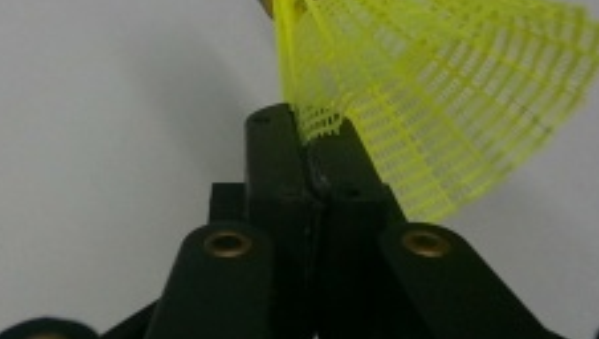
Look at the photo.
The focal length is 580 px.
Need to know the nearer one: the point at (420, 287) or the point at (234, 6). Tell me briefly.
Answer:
The point at (420, 287) is closer.
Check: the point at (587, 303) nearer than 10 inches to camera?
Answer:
Yes
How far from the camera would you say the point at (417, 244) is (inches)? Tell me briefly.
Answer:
Looks like 3.0 inches.
